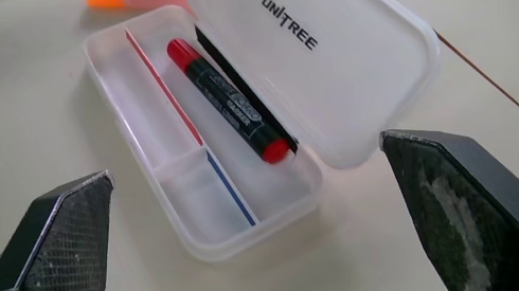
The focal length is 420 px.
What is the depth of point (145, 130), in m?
0.279
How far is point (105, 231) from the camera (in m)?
0.097
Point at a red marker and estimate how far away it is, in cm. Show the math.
Location: (261, 135)
Endpoints: (217, 109), (236, 91)
Apparent size = sqrt((236 - 217)^2 + (109 - 91)^2) = 26 px
Real size ≈ 1.7 cm
Depth = focal length * real size / apparent size = 420 * 1.7 / 26 = 27.5 cm
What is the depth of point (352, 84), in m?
0.224
